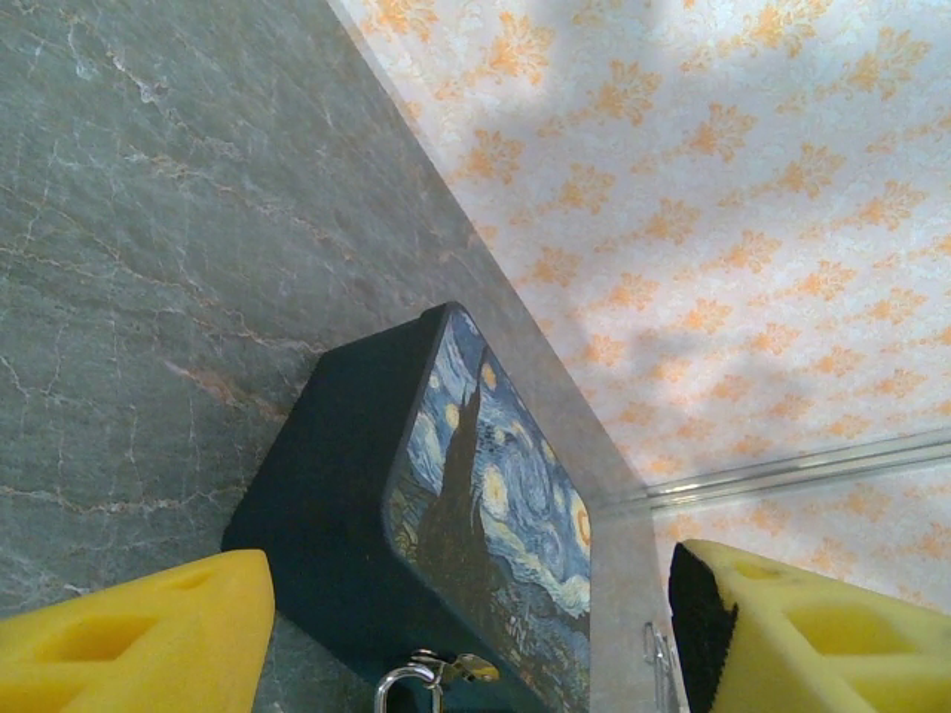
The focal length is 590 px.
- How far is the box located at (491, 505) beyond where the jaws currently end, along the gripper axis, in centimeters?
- 11.9 cm
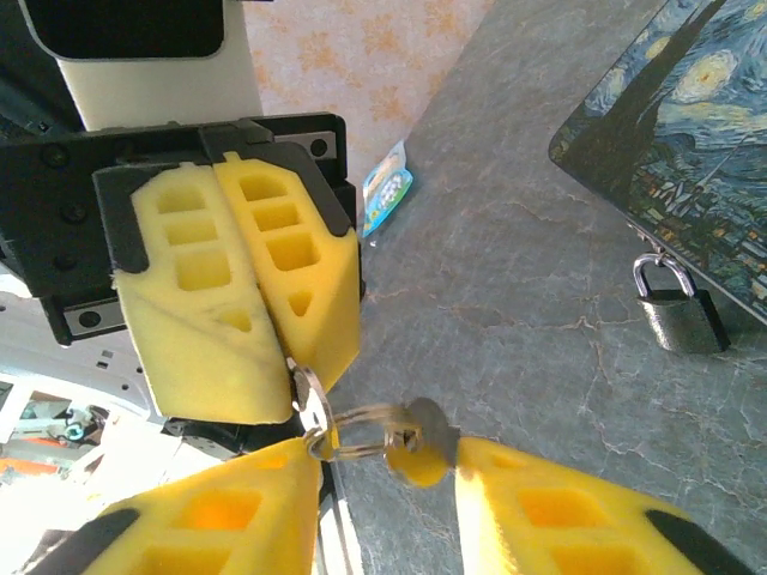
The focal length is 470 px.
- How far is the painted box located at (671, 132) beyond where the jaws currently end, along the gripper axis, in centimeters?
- 13.0 cm
